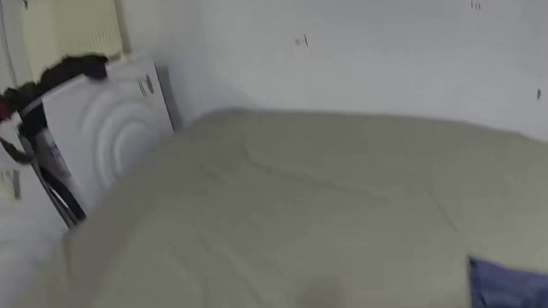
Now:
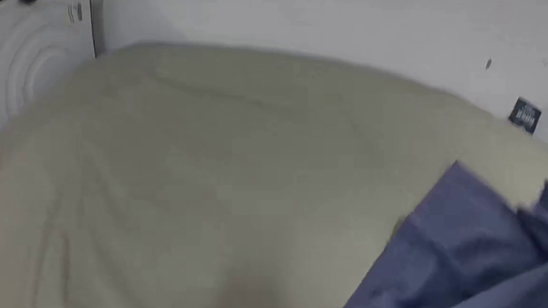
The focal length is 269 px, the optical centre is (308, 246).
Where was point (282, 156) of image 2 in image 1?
[391, 247]
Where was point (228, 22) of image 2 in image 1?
[296, 87]
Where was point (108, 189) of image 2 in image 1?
[254, 286]
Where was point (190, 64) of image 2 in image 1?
[277, 141]
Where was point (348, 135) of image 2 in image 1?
[437, 216]
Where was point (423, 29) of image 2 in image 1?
[475, 72]
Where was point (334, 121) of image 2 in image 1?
[423, 201]
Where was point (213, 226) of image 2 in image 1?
out of view
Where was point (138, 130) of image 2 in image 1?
[260, 224]
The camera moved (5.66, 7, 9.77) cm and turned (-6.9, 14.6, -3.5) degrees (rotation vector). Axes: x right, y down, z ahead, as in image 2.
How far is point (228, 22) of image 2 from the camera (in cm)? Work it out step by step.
Match in image 1: (296, 87)
Lens distortion: too large to triangulate
Depth ≈ 73.7 cm
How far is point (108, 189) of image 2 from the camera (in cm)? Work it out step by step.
Match in image 1: (254, 286)
Lens distortion: too large to triangulate
Depth ≈ 24.7 cm
